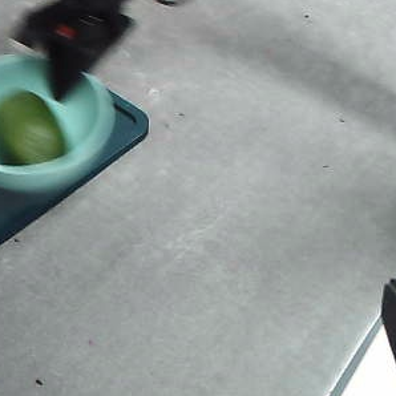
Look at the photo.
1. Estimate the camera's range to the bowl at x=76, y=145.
52.6 centimeters
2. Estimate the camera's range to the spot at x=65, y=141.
52.6 centimeters
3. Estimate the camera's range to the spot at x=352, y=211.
55.0 centimeters
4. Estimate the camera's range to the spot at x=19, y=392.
41.0 centimeters
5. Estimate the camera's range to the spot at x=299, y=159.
58.7 centimeters
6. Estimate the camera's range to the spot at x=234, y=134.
60.2 centimeters
